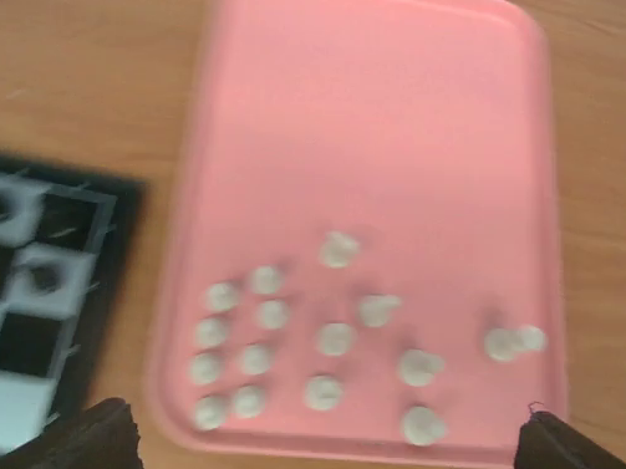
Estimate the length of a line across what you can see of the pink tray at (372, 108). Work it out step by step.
Real size ≈ 23.4 cm
Edge pixels: (177, 202), (557, 226)
Size in pixels = √((557 - 177)² + (226 - 202)²) = 381 px
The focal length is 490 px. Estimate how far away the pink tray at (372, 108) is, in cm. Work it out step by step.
Depth = focal length · real size / size in pixels = 490 · 23.4 / 381 = 30.1 cm
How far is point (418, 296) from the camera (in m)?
0.282
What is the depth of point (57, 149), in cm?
27.5
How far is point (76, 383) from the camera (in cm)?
23.0
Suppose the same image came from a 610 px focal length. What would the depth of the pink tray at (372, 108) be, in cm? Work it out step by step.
Depth = focal length · real size / size in pixels = 610 · 23.4 / 381 = 37.5 cm
